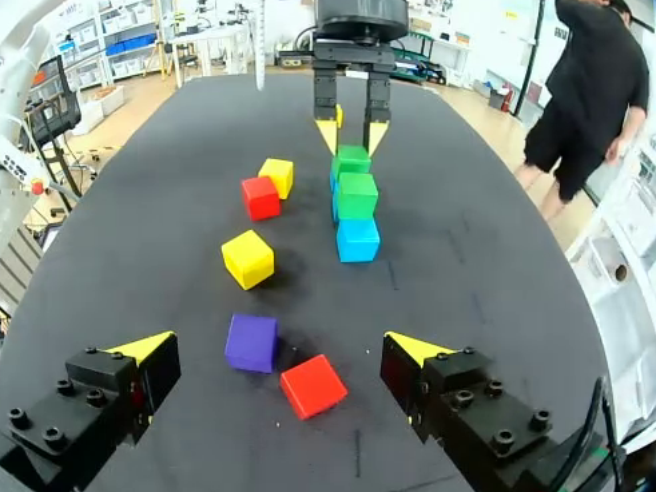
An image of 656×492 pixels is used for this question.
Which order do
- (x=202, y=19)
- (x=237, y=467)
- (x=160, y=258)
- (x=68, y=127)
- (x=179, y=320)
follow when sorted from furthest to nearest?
(x=202, y=19) → (x=68, y=127) → (x=160, y=258) → (x=179, y=320) → (x=237, y=467)

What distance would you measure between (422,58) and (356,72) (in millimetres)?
2194

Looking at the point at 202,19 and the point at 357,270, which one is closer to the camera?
the point at 357,270

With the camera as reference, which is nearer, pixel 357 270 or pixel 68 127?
pixel 357 270

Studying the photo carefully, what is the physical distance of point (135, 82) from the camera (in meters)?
2.88

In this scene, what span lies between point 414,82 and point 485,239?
4197mm

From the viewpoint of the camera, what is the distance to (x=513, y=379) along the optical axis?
0.629 ft

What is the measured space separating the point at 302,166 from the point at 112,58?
4.94 meters

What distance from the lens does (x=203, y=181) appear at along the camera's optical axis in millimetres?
310

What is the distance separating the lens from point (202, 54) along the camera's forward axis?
7.108 feet

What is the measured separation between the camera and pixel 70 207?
1133mm

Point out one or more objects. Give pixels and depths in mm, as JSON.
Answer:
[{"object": "purple cube", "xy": [251, 341], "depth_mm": 166}]

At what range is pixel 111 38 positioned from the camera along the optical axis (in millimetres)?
2496

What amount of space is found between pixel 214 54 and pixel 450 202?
12.733 feet

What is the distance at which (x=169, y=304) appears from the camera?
0.20 meters

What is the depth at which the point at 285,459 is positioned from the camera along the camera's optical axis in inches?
5.64

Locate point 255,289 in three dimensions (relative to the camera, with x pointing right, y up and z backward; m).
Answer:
(-0.059, -0.036, -0.226)

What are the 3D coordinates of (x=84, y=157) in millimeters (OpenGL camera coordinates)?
(-1949, 726, -1574)
